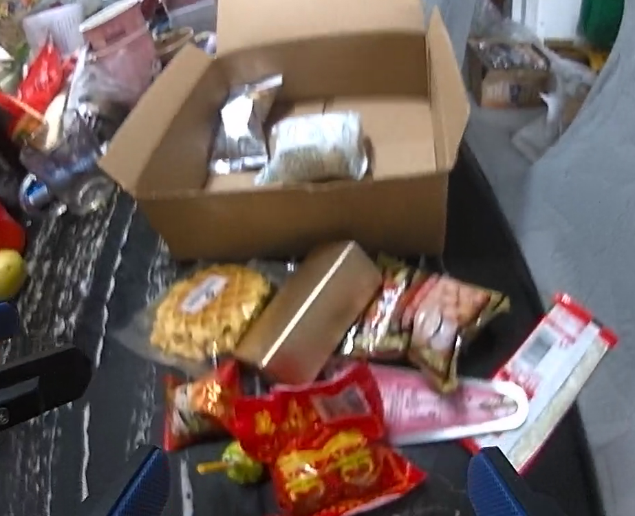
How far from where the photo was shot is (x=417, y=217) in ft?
0.954

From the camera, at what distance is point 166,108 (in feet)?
1.199

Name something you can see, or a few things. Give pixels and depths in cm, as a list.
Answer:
- open cardboard box (301, 219): 30.4 cm
- gold box (308, 312): 25.7 cm
- small green candy (243, 464): 22.9 cm

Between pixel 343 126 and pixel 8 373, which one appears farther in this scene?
pixel 343 126

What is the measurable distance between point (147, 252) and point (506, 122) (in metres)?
1.589

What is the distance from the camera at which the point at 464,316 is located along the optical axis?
242mm

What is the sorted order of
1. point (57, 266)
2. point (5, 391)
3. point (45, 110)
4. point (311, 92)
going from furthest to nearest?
1. point (45, 110)
2. point (311, 92)
3. point (57, 266)
4. point (5, 391)

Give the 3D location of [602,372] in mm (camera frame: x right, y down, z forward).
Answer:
(383, 137, 460)

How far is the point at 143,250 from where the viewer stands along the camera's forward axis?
0.397 metres

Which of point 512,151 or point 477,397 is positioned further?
point 512,151

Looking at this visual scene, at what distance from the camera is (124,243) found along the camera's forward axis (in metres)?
0.413

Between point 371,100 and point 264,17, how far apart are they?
6.14 inches

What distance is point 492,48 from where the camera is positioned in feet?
5.000

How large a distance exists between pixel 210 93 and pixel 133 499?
437 millimetres

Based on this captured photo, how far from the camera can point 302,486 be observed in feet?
0.674

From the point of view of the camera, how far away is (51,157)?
483 mm

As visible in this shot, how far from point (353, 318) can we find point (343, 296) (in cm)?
1.7

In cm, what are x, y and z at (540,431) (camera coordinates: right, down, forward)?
(13.9, 10.1, 21.9)
